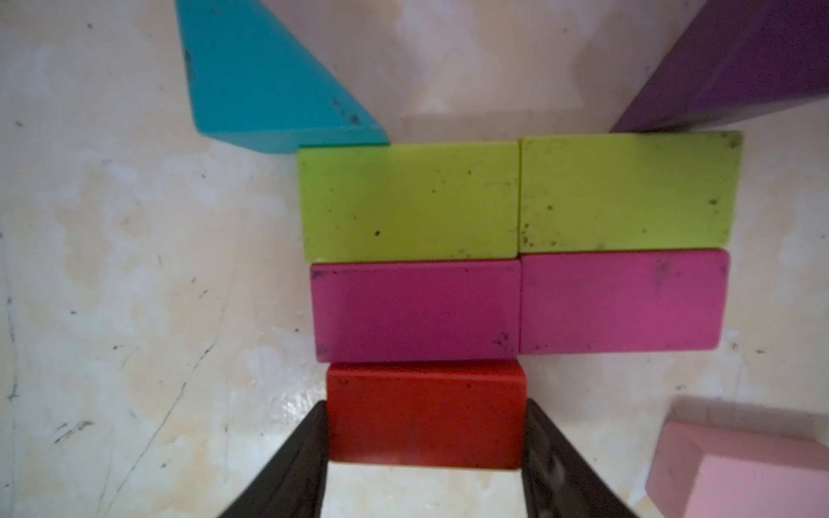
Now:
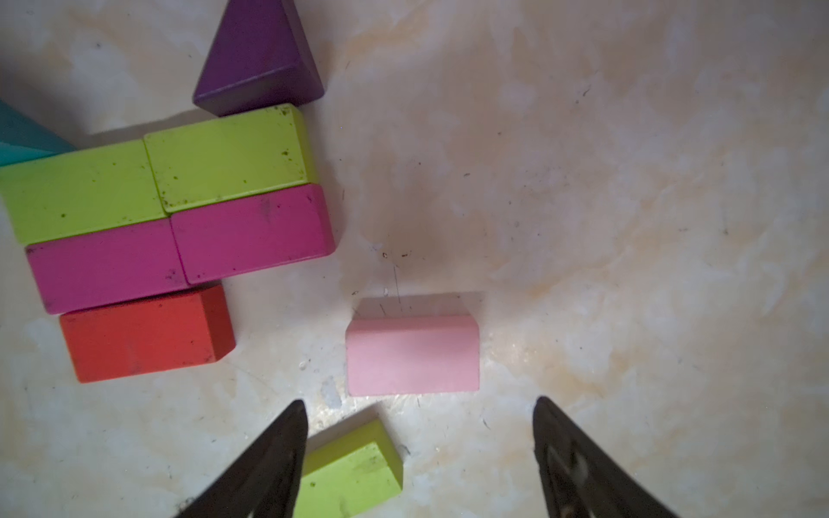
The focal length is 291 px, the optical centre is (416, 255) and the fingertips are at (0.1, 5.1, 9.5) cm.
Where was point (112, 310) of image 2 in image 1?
[402, 376]
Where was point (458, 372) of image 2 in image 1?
out of view
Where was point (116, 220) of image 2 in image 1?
[449, 251]
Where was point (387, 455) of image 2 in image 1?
out of view
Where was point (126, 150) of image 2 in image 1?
[491, 156]
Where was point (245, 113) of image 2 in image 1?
[677, 134]
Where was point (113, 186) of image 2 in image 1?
[460, 204]
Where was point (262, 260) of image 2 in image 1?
[631, 343]
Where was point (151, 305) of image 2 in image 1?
[458, 380]
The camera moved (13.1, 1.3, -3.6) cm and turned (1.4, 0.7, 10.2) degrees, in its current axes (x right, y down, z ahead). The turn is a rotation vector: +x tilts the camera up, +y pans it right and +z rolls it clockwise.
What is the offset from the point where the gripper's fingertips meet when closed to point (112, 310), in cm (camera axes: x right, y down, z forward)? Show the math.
In image 1: (402, 376)
Lens distortion: small
With the camera's turn undone = (402, 376) rotated by (-1.4, -0.7, -10.2) degrees = (421, 385)
Parallax in x = 421 - 112 = 309 px
Pixels from centre = 421 - 416 = 5 px
Depth = (focal length * move right - pixels from centre * move ahead) / parallax = (291 * 13.1 - 5 * (-3.6)) / 309 = (3812.1 - (-18)) / 309 = 3830.1 / 309 = 12.4 cm
Right of the camera: about -13.0 cm
Down from the camera: about 2.2 cm
Offset = (right, down, depth) - fingertips = (-13.0, 2.2, 12.4) - (0.1, 5.1, 9.5) = (-13.1, -2.9, 2.9) cm
Would closing now pinch that exact spot? no
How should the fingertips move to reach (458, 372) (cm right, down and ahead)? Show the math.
In image 1: out of view, so can't triangulate
Depth by eye: about 13.3 cm
Right of the camera: about 1.9 cm
Down from the camera: about 5.0 cm
Offset = (right, down, depth) - fingertips = (1.9, 5.0, 13.3) - (0.1, 5.1, 9.5) = (1.8, -0.1, 3.8) cm
Would closing now pinch that exact spot? no
